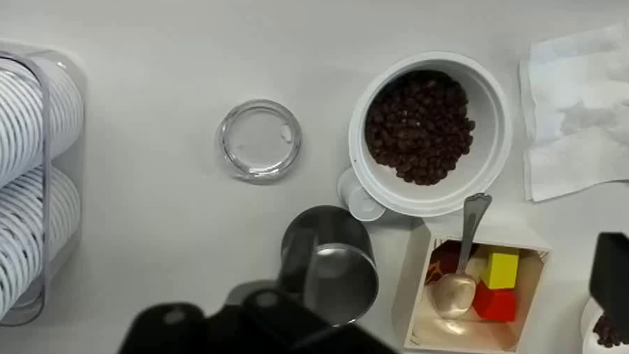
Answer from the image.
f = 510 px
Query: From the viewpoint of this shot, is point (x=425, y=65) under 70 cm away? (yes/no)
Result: Yes
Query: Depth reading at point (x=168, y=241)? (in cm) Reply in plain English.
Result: Estimated at 54.3 cm.
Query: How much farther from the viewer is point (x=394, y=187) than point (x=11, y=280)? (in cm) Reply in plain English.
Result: 11.9 cm behind.
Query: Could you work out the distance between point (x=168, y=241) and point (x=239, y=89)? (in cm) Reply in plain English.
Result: About 17.5 cm apart.
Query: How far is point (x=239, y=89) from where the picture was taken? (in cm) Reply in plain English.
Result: 50.0 cm, roughly.
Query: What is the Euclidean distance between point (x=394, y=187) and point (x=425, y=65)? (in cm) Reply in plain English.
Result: They're about 12.1 cm apart.
